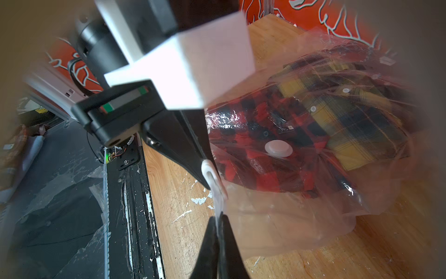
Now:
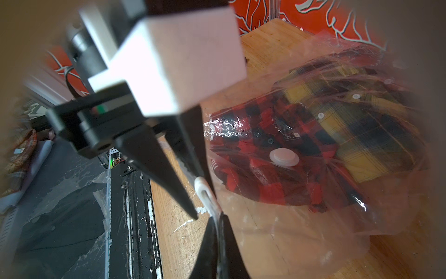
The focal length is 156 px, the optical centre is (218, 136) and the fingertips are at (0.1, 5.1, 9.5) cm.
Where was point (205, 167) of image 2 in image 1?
[209, 154]
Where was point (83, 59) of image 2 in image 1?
[93, 53]
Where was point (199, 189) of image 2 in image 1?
[205, 170]
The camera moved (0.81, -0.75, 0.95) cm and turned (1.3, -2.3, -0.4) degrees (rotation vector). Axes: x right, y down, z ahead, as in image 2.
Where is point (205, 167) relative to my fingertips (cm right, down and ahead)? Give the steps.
Same point in image 1: (209, 154)
Lens distortion: small
With the camera's turn undone = (209, 154) rotated by (-1.3, 2.3, 0.4) degrees = (215, 158)
Disparity in x = 215 - 205 = 10 px
Pixels from centre = 215 - 218 = -3 px
Depth = (focal length * move right - pixels from centre * move ahead) / disparity = (156 * 0.81 - (-3) * 0.95) / 10 = (126.36 - (-2.85)) / 10 = 129.21 / 10 = 12.9 cm
Right of the camera ≈ -1.1 cm
Down from the camera ≈ 2.4 cm
Offset = (right, down, depth) - fingertips = (-1.1, 2.4, 12.9) - (0.1, 5.1, 9.5) = (-1.2, -2.7, 3.4) cm
Between the fingers? no
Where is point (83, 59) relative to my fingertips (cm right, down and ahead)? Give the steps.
Same point in image 1: (93, 53)
Lens distortion: small
With the camera's turn undone = (93, 53) rotated by (-1.3, 2.3, 0.4) degrees = (105, 59)
Disparity in x = 105 - 83 = 22 px
Pixels from centre = 105 - 218 = -113 px
Depth = (focal length * move right - pixels from centre * move ahead) / disparity = (156 * 0.81 - (-113) * 0.95) / 22 = (126.36 - (-107.35)) / 22 = 233.71 / 22 = 10.6 cm
Right of the camera ≈ -9.2 cm
Down from the camera ≈ -4.9 cm
Offset = (right, down, depth) - fingertips = (-9.2, -4.9, 10.6) - (0.1, 5.1, 9.5) = (-9.3, -10.0, 1.1) cm
Between the fingers? no
